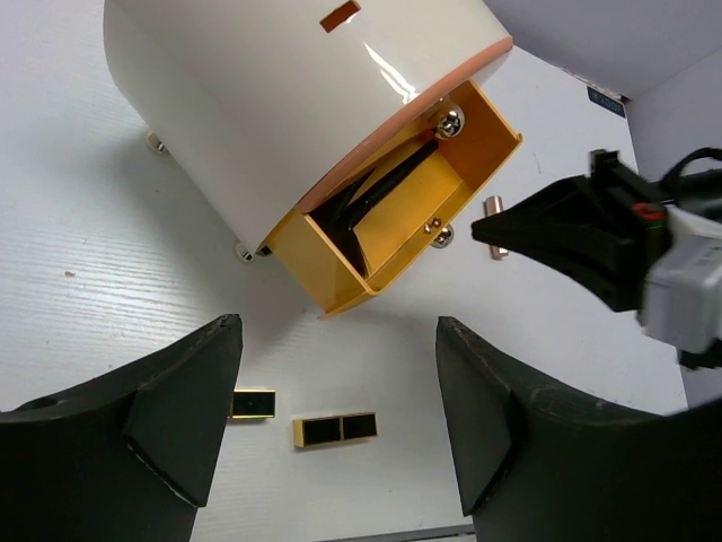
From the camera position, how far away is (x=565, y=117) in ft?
2.446

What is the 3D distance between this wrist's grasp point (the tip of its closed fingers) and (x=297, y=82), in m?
0.141

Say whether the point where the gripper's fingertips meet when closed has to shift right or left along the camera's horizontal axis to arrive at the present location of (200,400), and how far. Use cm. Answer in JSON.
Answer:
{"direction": "left", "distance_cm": 3.3}

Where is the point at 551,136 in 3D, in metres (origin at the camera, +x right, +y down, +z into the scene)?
(0.321, -0.225, 0.711)

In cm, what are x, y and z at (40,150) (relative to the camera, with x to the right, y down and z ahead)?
(-25.7, -10.2, 36.0)

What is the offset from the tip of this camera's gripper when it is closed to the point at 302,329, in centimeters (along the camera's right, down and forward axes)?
(-4.2, 3.5, 27.6)

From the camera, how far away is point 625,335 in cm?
66.0

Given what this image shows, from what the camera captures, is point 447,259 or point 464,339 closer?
point 464,339

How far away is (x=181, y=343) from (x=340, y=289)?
6.91 inches

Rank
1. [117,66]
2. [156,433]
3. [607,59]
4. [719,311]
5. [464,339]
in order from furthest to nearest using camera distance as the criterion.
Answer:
1. [607,59]
2. [117,66]
3. [719,311]
4. [464,339]
5. [156,433]

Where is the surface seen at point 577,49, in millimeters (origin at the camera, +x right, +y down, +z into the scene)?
(399, -401, 778)

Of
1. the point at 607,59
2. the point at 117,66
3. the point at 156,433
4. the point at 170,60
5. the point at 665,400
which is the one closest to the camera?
the point at 156,433

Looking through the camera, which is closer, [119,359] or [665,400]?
[119,359]

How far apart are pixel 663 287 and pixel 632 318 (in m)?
0.565

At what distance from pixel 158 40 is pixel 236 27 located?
55mm

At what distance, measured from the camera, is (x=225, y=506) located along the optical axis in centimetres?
35.5

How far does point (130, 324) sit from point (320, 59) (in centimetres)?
26.0

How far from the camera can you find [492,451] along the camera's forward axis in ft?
0.287

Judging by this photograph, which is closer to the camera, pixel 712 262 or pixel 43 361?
pixel 712 262

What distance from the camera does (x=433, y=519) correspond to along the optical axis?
0.436m

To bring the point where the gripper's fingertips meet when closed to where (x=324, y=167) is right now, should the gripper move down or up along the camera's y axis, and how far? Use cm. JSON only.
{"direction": "up", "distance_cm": 7.4}

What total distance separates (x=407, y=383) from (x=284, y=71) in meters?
0.335

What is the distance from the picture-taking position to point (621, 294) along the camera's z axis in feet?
0.841

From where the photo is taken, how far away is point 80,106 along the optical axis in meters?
0.383

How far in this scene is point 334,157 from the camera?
0.231 m

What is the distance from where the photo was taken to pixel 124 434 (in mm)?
76

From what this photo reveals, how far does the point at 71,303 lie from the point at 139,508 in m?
0.318
